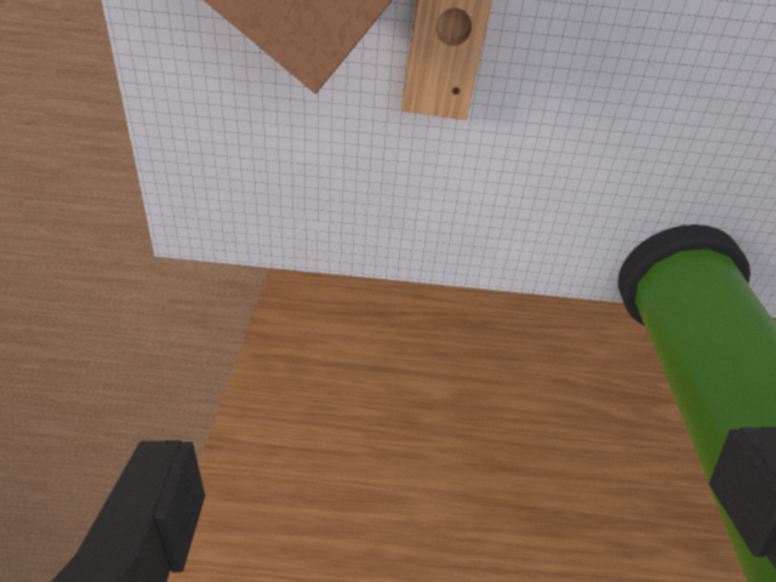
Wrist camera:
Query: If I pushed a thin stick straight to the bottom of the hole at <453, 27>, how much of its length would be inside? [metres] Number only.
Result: 0.015
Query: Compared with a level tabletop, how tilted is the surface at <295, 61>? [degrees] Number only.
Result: 0
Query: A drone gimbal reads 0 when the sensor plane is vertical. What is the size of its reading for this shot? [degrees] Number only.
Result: 51
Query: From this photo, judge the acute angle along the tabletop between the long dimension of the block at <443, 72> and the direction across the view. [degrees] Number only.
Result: 83
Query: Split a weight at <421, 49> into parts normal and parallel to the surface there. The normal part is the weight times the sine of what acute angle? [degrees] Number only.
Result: 90
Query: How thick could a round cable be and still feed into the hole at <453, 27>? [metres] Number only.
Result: 0.020
